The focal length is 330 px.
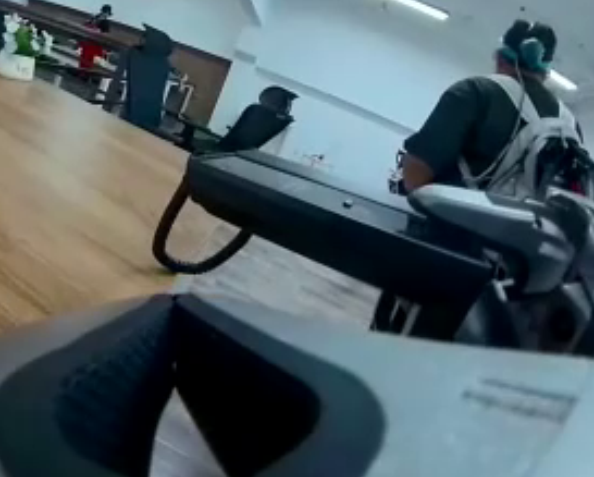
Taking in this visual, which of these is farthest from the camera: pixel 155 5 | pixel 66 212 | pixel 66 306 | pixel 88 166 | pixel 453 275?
pixel 155 5

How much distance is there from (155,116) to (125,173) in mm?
1435

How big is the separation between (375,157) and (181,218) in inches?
201.22

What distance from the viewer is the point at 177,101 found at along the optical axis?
15.366 ft

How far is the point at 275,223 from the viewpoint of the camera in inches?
8.53

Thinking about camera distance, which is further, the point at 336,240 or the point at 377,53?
the point at 377,53

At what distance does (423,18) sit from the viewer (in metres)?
4.563

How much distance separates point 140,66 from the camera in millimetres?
1441

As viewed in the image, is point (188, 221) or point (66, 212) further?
point (188, 221)

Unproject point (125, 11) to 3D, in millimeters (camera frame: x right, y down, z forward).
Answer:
(-2594, -3644, 3957)

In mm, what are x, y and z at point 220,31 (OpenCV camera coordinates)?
(-993, -3170, 4373)

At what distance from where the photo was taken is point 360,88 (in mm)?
4878

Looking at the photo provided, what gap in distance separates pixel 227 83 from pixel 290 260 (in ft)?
11.633

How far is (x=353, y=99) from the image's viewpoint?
16.165ft

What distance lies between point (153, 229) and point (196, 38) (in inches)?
202.79

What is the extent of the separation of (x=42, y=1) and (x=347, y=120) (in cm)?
585.3

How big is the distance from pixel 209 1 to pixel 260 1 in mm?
1071

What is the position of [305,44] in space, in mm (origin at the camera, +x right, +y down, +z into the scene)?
(310, -2857, 4589)

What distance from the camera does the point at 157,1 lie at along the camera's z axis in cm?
398.9

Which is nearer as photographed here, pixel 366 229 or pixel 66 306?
pixel 366 229

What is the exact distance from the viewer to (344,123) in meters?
5.043

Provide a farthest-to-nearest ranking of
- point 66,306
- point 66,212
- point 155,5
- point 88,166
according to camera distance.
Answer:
point 155,5 > point 88,166 > point 66,212 > point 66,306

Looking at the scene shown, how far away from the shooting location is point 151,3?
3984 mm
